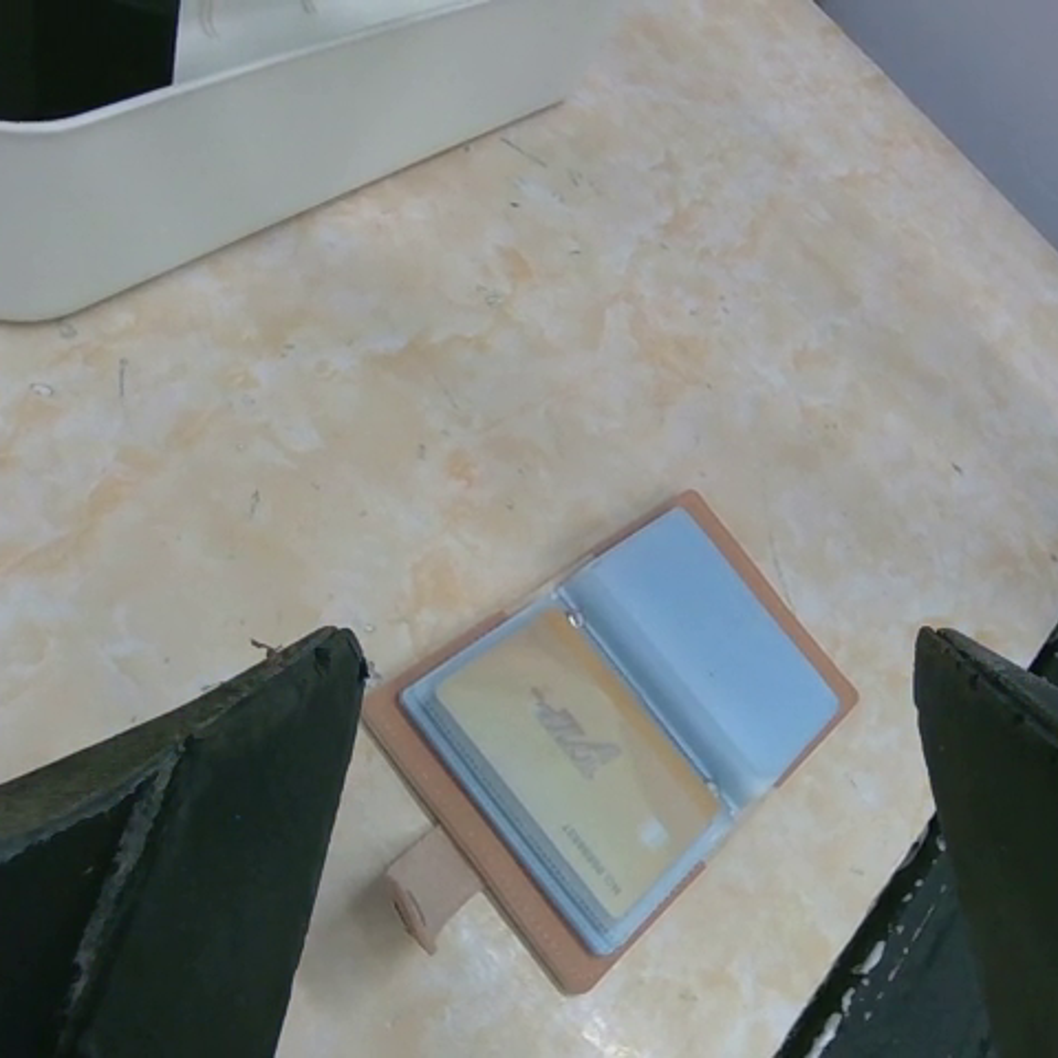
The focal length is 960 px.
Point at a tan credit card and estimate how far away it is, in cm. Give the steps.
Location: (569, 739)
Edges: (496, 647), (669, 866)
Size in pixels = √((669 − 496)² + (866 − 647)²) = 279 px
Real size ≈ 8.5 cm
Distance from the camera = focal length × real size / size in pixels = 960 × 8.5 / 279 = 29.2 cm
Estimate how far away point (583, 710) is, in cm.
30.0
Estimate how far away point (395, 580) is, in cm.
30.5
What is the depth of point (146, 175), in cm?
27.0
